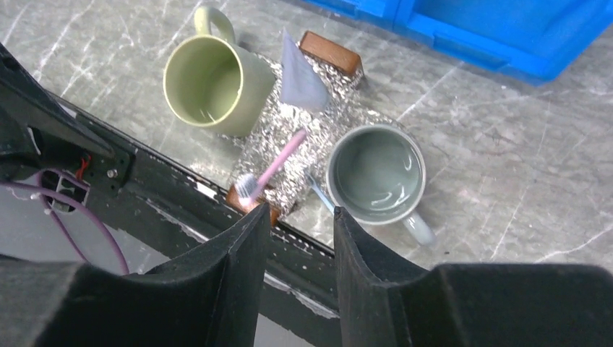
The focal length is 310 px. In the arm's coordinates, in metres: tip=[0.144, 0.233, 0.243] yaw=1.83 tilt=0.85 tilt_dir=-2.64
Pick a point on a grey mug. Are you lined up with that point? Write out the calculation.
Grey mug: at (375, 175)
Spot straight below the gripper: (356, 179)
Offset right in the picture ≈ 0.021 m
Offset up in the picture ≈ 0.005 m
Picture right, in the arm's axes = (cos(yaw), sin(yaw)) = (cos(1.83), sin(1.83)) = (-0.256, 0.967)
Picture up, in the arm's axes = (-sin(yaw), cos(yaw)) = (-0.967, -0.256)
Move = offset right · picture right + offset up · picture up = 0.021 · (-0.256, 0.967) + 0.005 · (-0.967, -0.256) = (-0.010, 0.019) m
Goal = tip + move = (0.144, 0.233) + (-0.010, 0.019) = (0.134, 0.252) m
Distance to move = √((-0.010)² + 0.019²) = 0.021 m
Lined up (within 0.02 m)? 0.021 ≥ 0.02, so no
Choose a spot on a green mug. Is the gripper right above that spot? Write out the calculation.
Green mug: at (217, 77)
Spot straight below the gripper: (356, 179)
Offset right in the picture ≈ -0.176 m
Offset up in the picture ≈ 0.125 m
Picture right, in the arm's axes = (cos(yaw), sin(yaw)) = (cos(1.83), sin(1.83)) = (-0.256, 0.967)
Picture up, in the arm's axes = (-sin(yaw), cos(yaw)) = (-0.967, -0.256)
Move = offset right · picture right + offset up · picture up = -0.176 · (-0.256, 0.967) + 0.125 · (-0.967, -0.256) = (-0.076, -0.202) m
Goal = tip + move = (0.144, 0.233) + (-0.076, -0.202) = (0.068, 0.031) m
Distance to move = √((-0.076)² + (-0.202)²) = 0.216 m
Lined up (within 0.02 m)? 0.216 ≥ 0.02, so no
